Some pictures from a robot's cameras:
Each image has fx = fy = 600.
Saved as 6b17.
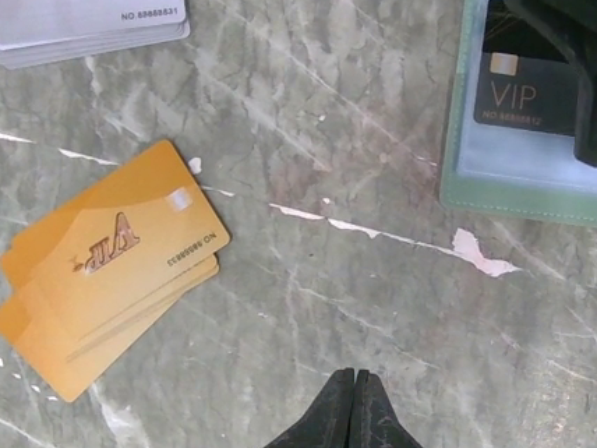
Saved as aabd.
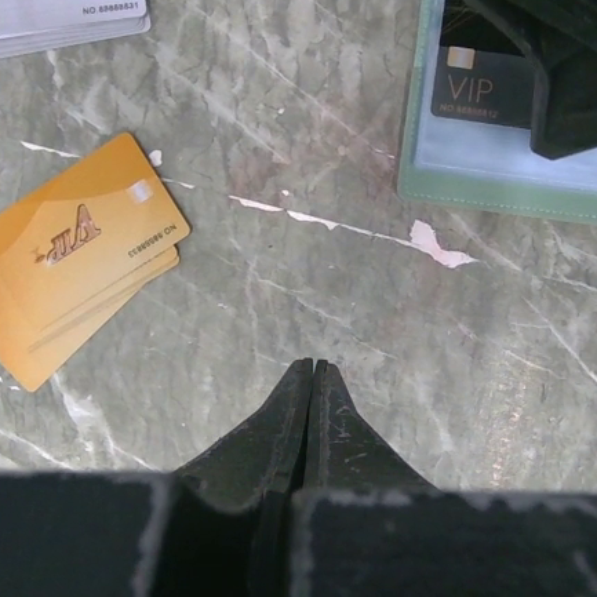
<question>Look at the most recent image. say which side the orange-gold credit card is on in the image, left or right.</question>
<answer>Left.</answer>
